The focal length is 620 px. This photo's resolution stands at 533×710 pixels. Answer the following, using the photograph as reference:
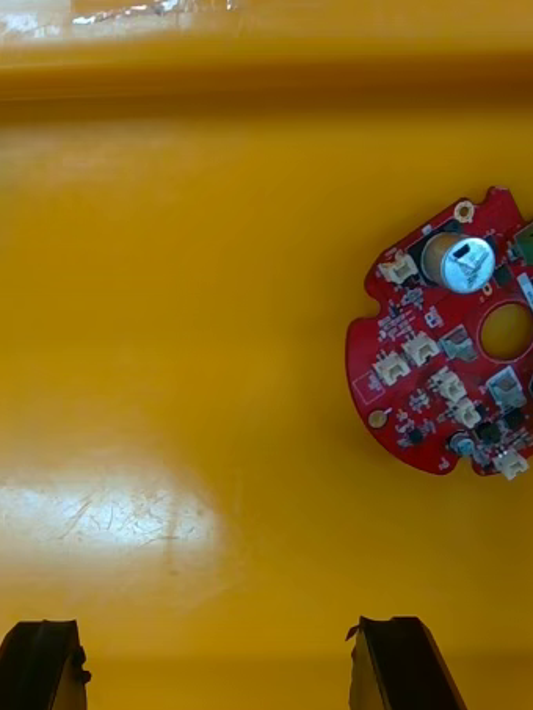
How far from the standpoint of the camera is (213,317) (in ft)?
0.665

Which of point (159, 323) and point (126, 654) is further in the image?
point (126, 654)

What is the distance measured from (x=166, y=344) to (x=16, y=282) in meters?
0.053

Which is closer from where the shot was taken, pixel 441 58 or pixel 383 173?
pixel 441 58

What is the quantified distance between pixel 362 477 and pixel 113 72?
16.4cm

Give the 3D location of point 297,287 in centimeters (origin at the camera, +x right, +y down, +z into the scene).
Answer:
(1.0, -2.2, 20.0)

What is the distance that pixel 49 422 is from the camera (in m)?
0.215

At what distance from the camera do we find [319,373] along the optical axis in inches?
8.36

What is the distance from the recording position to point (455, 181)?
189mm

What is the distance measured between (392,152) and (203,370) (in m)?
0.092

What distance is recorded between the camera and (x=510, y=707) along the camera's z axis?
0.920 ft

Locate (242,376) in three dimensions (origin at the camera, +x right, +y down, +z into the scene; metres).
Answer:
(-0.009, 0.007, 0.211)

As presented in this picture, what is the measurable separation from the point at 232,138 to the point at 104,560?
0.542 feet

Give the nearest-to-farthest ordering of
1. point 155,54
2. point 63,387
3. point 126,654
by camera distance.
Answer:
point 155,54 < point 63,387 < point 126,654

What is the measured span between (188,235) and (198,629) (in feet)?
0.540

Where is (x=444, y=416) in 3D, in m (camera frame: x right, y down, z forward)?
(0.058, 0.020, 0.206)

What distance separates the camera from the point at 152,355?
0.207 m

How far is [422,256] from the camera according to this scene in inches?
7.27

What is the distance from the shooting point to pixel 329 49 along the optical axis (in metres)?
0.116

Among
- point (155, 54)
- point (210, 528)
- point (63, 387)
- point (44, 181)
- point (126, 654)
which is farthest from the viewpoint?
point (126, 654)

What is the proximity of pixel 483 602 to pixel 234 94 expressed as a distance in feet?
0.709

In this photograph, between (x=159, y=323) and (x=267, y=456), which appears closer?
(x=159, y=323)

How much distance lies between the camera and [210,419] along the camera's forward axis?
217 mm
